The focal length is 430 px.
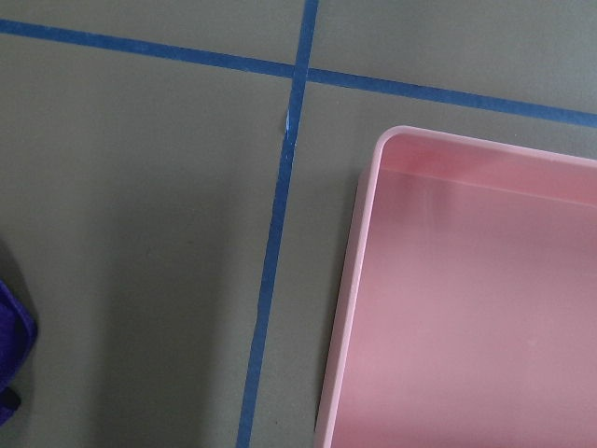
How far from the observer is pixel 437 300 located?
0.332 metres

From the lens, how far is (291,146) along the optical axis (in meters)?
0.329

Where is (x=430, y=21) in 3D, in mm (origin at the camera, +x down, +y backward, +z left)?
(-153, -328, -99)

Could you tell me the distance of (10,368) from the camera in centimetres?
31.0

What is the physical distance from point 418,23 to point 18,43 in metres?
0.301

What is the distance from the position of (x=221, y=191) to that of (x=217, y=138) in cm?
4.0

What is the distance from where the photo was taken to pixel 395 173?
0.325m

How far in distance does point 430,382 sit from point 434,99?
0.218 meters

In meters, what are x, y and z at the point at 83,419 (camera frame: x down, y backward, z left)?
(0.153, -0.333, 0.168)

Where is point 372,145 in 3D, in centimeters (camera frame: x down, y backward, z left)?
(-5.9, -33.0, -5.6)

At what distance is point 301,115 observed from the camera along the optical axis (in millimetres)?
328

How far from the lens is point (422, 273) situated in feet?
1.084

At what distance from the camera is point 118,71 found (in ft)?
1.062

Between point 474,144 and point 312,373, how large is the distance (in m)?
0.209

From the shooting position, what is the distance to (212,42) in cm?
32.5

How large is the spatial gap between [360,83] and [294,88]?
5.1 centimetres

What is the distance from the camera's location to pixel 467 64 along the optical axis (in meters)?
0.330

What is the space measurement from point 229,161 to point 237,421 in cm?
20.2
